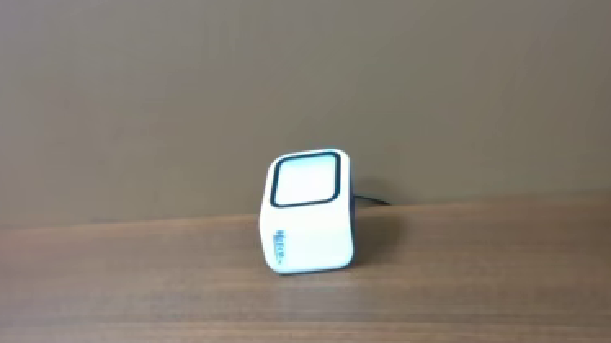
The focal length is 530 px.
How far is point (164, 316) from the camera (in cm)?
49.4
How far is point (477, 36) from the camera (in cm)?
53.9
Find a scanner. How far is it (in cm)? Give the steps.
Position in the image: (309, 213)
Endpoints: (260, 211), (353, 211)
Size in the image = 353 − 260 = 93 px
True size ≈ 9.2 cm
Depth = focal length × true size / size in the image = 530 × 9.2 / 93 = 52.4 cm
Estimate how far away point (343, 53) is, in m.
0.572
